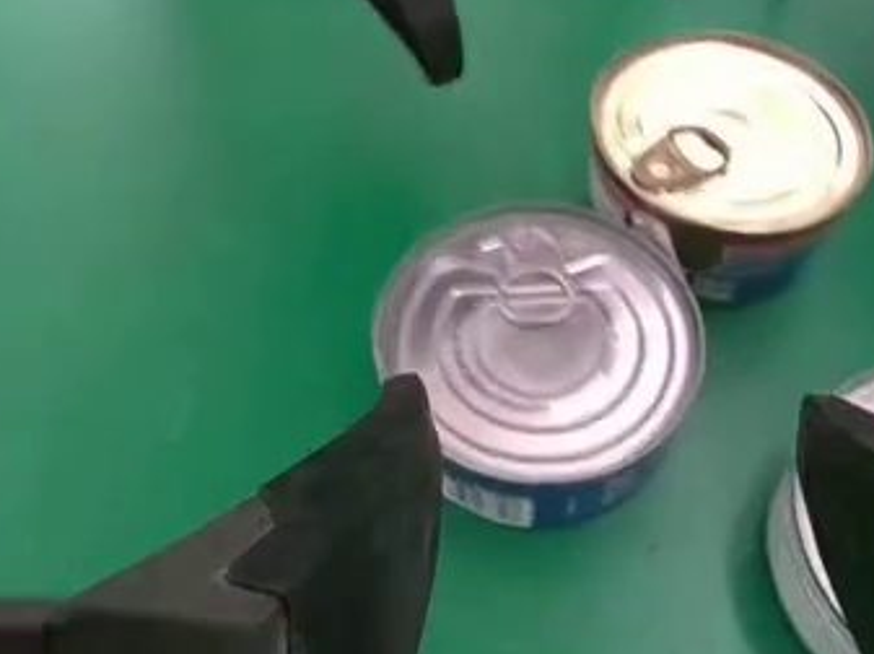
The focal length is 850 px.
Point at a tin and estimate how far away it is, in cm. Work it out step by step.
Pixel: (535, 317)
Edges: (473, 216), (624, 500)
Size in pixels = √((624 - 473)² + (500 - 216)²) = 322 px
Physical size ≈ 9.0 cm
Distance = focal length × physical size / size in pixels = 850 × 9.0 / 322 = 23.8 cm
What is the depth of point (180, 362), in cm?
24.7
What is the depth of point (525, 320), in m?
0.227
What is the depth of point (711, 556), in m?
0.220
